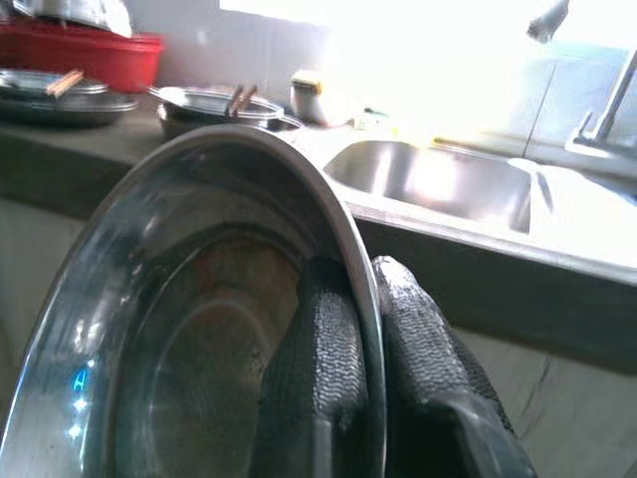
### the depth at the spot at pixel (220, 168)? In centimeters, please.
Approx. 14.3cm

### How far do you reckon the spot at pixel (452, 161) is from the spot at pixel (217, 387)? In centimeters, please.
Approx. 76.5cm

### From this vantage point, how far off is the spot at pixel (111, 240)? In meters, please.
Approx. 0.165m

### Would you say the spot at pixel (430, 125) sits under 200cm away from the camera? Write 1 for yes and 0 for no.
1

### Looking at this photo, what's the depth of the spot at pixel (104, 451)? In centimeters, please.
Approx. 16.3cm

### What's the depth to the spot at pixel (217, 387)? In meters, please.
Approx. 0.152m

